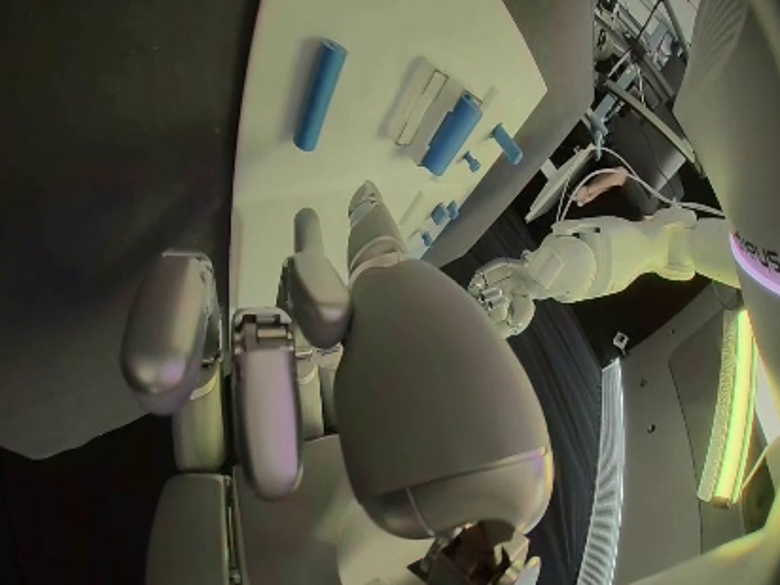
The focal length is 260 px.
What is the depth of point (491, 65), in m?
0.18
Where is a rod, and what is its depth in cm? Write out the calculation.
Position in the image: (319, 91)
Endpoints: (300, 147), (335, 41)
Apparent size = sqrt((335 - 300)^2 + (147 - 41)^2) = 112 px
True size ≈ 5.0 cm
Depth = focal length * true size / apparent size = 260 * 5.0 / 112 = 11.6 cm
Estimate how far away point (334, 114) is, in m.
0.15
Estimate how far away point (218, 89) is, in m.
0.10
